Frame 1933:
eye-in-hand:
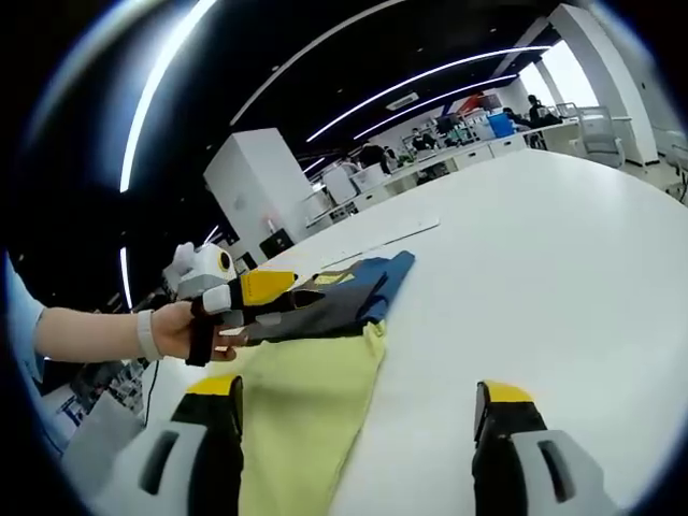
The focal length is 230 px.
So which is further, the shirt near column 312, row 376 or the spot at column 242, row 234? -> spot at column 242, row 234
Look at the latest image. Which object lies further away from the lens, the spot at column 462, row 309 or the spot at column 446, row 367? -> spot at column 462, row 309
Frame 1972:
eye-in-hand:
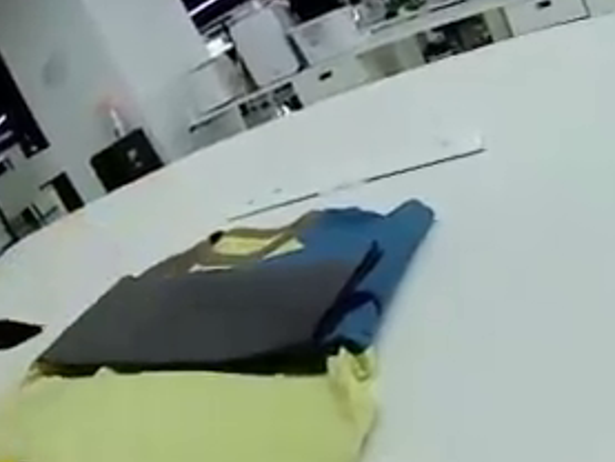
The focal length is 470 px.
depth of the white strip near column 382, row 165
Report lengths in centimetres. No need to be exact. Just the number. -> 47
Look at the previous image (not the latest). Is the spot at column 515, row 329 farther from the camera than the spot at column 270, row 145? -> no
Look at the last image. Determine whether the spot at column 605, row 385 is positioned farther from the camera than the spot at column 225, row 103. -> no
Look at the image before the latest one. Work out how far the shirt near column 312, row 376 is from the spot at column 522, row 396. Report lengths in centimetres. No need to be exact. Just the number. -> 18
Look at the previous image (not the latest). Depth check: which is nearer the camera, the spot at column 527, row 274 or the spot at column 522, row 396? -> spot at column 522, row 396
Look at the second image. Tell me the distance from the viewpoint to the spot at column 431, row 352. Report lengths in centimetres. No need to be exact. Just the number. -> 20
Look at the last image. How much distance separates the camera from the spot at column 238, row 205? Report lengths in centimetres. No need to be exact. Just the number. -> 57
